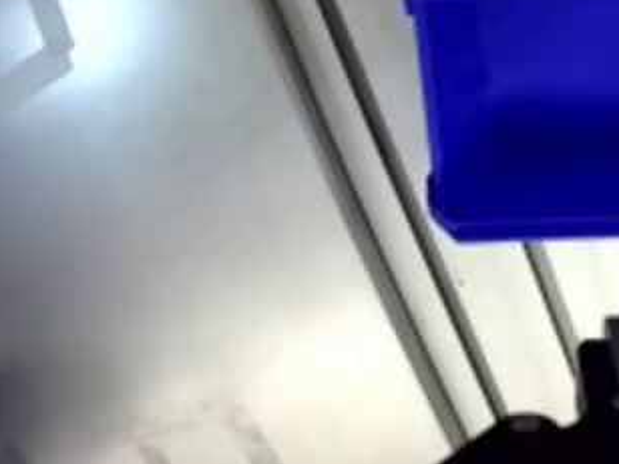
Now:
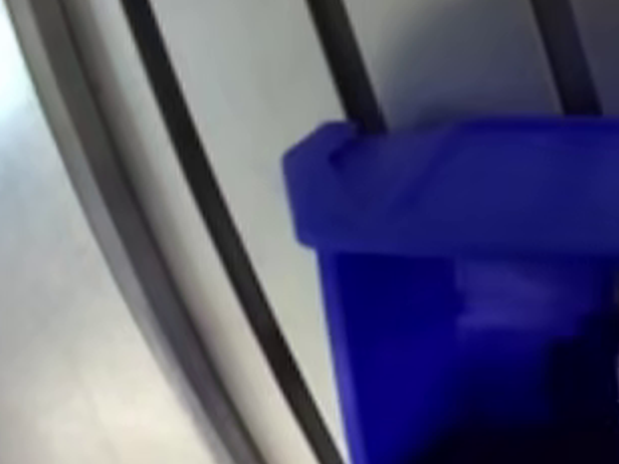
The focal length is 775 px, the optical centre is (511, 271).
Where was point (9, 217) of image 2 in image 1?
[205, 56]
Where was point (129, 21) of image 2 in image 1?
out of view
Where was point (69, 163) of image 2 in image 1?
[253, 17]
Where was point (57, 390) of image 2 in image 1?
[223, 175]
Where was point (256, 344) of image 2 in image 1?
[363, 123]
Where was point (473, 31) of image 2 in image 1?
out of view
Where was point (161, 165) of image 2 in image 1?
[309, 18]
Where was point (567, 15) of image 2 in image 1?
out of view
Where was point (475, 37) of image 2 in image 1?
out of view
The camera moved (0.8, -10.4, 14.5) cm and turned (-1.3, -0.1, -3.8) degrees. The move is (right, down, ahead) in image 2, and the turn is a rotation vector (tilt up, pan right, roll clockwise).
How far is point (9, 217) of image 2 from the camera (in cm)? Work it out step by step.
Match in image 1: (205, 56)
Lens distortion: too large to triangulate
Depth by eye ≈ 19.0 cm
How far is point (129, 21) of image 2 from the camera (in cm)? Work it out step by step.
Match in image 1: out of view, so can't triangulate
Depth by eye ≈ 17.5 cm
